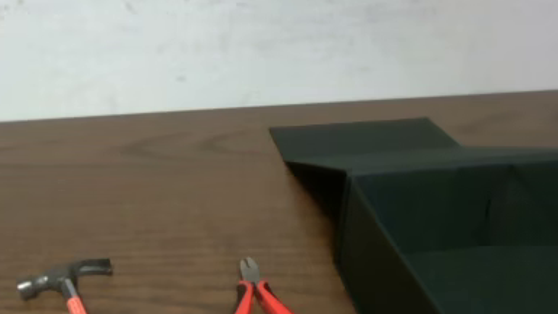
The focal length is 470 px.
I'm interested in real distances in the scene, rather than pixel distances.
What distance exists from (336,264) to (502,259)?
4.96 inches

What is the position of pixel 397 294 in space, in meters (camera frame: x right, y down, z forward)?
(0.064, 0.075, 0.262)

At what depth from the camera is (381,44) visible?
61.7cm

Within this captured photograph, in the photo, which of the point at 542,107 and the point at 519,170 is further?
the point at 542,107

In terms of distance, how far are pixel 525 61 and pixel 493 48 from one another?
0.177ft

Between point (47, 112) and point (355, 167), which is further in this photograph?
point (47, 112)

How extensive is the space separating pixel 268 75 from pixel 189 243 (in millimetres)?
293

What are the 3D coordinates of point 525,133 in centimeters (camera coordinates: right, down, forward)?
(27.9, -2.5, 58.0)

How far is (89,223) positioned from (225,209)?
0.397 feet

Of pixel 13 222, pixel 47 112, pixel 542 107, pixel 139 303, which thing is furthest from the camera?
pixel 542 107

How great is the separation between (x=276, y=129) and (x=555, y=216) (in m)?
0.291

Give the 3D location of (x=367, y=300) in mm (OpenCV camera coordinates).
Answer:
(55, 92, 305)

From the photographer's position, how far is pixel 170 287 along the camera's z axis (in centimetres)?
33.2

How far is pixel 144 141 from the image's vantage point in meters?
0.530

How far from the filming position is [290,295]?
33.3 centimetres

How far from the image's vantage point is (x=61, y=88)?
0.558m

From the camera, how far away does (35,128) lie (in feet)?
1.807

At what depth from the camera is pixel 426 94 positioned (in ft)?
2.180

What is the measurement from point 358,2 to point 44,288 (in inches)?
18.40

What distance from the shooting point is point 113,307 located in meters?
0.311

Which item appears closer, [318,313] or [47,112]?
[318,313]

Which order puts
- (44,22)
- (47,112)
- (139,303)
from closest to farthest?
(139,303) → (44,22) → (47,112)

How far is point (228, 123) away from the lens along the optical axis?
0.575 m
